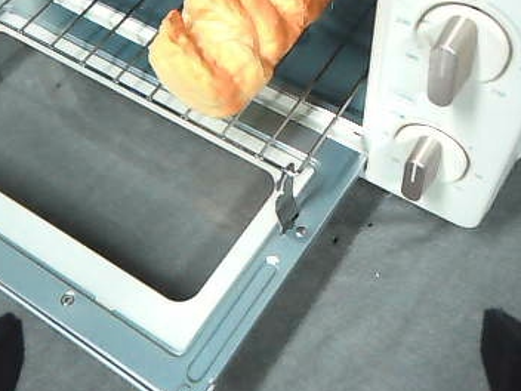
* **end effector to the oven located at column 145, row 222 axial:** 10 in.
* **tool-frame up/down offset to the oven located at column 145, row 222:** Down by 4 in.
